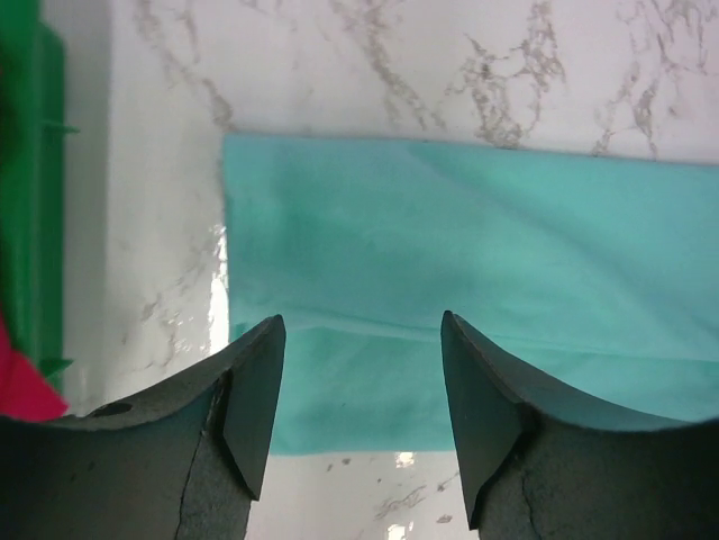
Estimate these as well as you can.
Q1. What's the fingertip-to-target distance if the target is the green tray near (34, 129)?
A1. 6.2 inches

Q2. What is the distance that the fingertips are from the teal cloth near (580, 259)?
A2. 8.0 inches

